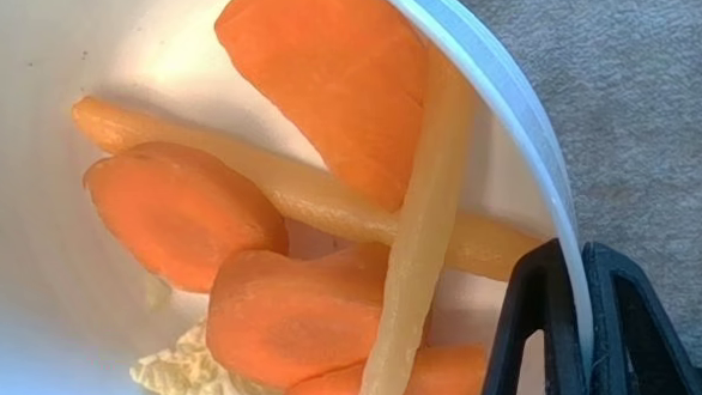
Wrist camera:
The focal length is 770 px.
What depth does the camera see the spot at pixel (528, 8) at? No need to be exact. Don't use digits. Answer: sixty-nine centimetres
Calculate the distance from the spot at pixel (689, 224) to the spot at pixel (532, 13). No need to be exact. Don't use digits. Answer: twenty-five centimetres
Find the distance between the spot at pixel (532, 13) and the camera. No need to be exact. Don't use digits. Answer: sixty-nine centimetres
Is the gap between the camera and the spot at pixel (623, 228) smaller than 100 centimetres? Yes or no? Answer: yes
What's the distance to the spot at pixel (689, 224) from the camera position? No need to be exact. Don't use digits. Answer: seventy centimetres
